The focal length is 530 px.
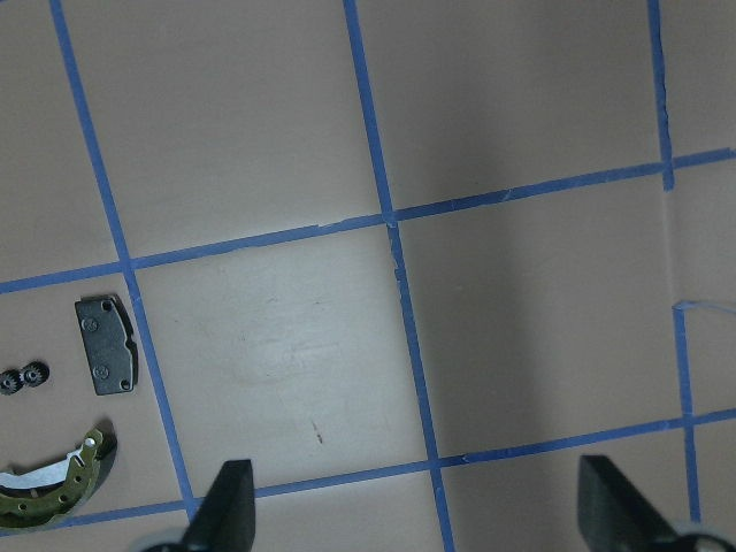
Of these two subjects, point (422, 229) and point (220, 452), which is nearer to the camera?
point (422, 229)

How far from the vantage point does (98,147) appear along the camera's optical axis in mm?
460

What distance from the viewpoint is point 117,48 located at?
0.446 meters

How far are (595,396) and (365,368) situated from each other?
215 millimetres

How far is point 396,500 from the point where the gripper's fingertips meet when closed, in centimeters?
38.9

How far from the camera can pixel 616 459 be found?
505 millimetres

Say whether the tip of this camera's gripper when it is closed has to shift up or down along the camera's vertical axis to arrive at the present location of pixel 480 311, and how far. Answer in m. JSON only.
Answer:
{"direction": "up", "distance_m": 0.028}

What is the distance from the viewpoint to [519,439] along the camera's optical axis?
0.503 metres

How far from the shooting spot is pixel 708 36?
1.437 feet

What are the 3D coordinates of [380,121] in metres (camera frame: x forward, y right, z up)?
(0.453, 0.008, 0.133)

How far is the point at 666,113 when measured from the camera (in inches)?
17.68

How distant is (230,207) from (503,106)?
249 millimetres

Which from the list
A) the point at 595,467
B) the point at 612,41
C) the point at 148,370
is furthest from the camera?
the point at 148,370

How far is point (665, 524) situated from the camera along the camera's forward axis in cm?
11.2

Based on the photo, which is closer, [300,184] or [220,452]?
[300,184]

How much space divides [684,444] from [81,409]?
0.571m

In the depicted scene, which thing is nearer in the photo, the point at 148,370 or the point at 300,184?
the point at 300,184

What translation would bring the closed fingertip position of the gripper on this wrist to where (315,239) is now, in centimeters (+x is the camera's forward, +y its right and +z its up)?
(31.2, -6.2, 9.2)

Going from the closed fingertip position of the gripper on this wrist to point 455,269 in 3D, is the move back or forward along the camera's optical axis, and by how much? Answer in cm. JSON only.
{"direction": "forward", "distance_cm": 31.5}

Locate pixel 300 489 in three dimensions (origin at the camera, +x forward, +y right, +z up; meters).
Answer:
(0.516, -0.068, -0.204)

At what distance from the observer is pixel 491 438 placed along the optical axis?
19.81 inches

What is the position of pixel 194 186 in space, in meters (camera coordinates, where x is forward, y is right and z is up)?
(0.465, -0.154, 0.080)

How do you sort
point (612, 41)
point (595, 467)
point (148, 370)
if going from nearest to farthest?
point (595, 467) < point (612, 41) < point (148, 370)

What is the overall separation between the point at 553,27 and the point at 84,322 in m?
0.478

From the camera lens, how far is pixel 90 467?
0.493m

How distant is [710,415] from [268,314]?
0.420m

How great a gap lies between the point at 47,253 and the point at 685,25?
22.87 inches
